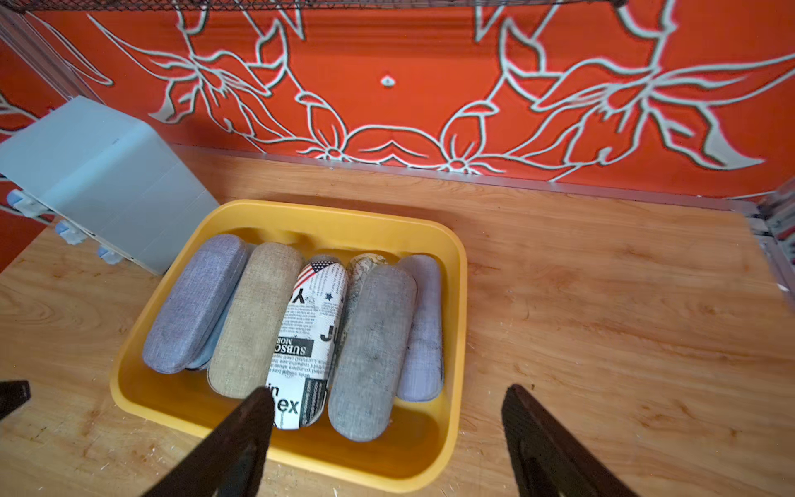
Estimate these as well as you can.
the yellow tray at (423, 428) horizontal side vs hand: right
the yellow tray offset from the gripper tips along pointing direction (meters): 0.123
